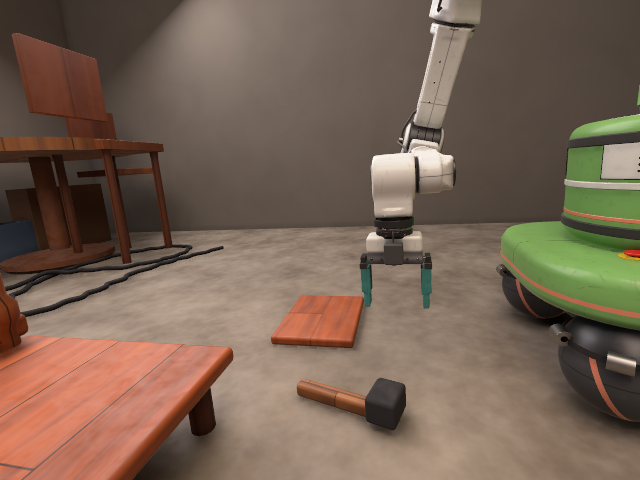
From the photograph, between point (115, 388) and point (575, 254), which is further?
point (575, 254)

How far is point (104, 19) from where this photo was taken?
2.693 m

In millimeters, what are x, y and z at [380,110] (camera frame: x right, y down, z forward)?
(418, -894, 2352)

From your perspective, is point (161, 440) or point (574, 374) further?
point (574, 374)

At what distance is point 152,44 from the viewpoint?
264.3 cm

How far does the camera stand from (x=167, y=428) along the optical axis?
43.9 cm

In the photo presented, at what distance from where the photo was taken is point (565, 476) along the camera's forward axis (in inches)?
18.89

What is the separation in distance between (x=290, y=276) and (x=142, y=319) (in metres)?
0.584

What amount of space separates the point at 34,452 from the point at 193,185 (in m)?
2.621

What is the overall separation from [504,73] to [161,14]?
2483mm

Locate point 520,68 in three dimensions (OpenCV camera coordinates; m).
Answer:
(1.240, -1.061, 2.107)

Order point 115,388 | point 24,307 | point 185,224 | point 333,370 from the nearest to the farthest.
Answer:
point 115,388, point 333,370, point 24,307, point 185,224

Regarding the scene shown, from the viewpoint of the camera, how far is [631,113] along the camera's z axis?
2.024m

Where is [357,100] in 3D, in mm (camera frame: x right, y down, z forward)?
(261, -972, 2374)

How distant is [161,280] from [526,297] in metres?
1.419

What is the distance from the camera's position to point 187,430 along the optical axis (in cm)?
61.7

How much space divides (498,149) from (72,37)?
3418 millimetres

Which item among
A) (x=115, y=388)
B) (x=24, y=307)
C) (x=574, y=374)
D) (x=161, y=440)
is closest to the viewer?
(x=161, y=440)

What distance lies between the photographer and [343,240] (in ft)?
6.944

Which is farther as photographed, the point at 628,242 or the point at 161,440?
the point at 628,242

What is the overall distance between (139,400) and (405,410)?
0.447 m

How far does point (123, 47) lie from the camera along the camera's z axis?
2706 mm

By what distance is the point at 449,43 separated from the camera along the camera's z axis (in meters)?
0.720
